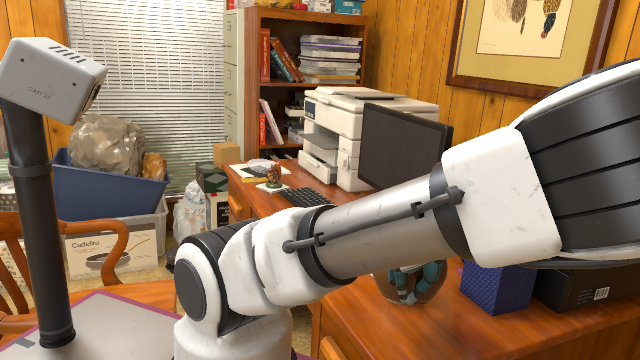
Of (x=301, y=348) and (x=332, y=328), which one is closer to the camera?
(x=332, y=328)

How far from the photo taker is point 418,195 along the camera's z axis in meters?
0.305

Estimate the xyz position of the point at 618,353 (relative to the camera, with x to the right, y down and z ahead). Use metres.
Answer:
(0.783, 0.455, 1.097)

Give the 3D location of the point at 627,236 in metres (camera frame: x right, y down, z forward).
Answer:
(0.152, 0.028, 0.206)

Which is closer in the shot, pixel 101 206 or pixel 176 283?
pixel 176 283

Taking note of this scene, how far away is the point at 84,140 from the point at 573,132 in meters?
2.495

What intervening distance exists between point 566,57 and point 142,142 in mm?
2176

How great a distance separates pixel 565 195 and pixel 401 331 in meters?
0.717

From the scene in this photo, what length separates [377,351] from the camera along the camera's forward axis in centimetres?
81.3

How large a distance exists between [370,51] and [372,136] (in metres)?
1.302

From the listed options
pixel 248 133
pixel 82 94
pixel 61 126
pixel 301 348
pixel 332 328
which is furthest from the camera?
pixel 61 126

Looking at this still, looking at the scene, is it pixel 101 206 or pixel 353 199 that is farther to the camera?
pixel 101 206

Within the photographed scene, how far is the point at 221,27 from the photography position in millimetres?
2752

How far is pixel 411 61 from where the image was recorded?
2.225 m

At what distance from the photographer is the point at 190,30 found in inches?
105.00

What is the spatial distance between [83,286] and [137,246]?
13.14 inches

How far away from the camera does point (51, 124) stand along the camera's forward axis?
2490 millimetres

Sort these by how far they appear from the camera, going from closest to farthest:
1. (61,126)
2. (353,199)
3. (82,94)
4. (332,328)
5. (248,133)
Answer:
(82,94) → (332,328) → (353,199) → (248,133) → (61,126)

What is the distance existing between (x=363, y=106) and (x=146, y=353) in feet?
3.803

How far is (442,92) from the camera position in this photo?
2025mm

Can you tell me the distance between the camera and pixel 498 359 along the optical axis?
2.714 ft

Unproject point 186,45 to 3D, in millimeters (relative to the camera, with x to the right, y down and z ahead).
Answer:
(-856, -862, 2683)

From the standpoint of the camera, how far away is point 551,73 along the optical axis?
148.7 centimetres
